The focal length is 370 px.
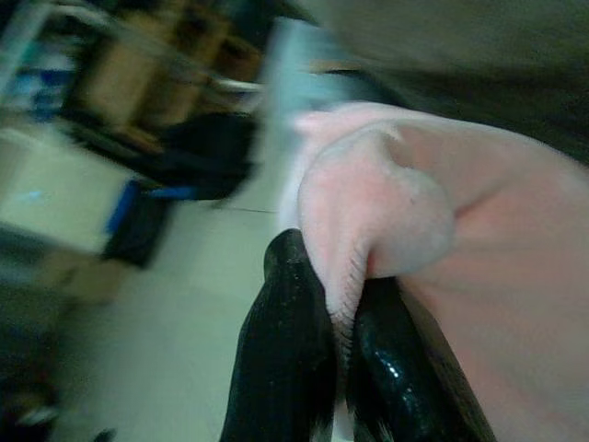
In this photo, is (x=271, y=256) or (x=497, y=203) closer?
(x=271, y=256)

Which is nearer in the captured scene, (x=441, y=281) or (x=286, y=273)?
(x=286, y=273)

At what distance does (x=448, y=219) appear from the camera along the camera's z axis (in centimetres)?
6.3

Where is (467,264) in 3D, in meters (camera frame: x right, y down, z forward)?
(0.045, 0.012, 0.095)

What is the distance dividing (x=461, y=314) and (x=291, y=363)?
0.056 metres

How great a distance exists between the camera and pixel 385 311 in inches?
2.45

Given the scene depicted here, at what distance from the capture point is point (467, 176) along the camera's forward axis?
0.102 metres

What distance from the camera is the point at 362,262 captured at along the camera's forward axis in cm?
6.4

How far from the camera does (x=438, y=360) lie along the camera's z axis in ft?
0.191

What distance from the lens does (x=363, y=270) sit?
64 millimetres

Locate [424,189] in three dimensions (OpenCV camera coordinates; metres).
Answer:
(0.022, -0.005, 0.062)

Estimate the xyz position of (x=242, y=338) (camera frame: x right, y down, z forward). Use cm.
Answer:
(-0.9, 2.0, 6.2)

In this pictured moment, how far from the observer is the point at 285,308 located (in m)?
0.062

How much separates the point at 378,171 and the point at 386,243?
0.041 feet

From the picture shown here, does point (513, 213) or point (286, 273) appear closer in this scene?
point (286, 273)

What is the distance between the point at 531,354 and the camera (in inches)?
3.83

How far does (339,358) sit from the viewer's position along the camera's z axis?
6.4 cm

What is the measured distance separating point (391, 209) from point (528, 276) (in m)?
0.066

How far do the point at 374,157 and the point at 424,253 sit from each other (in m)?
0.019
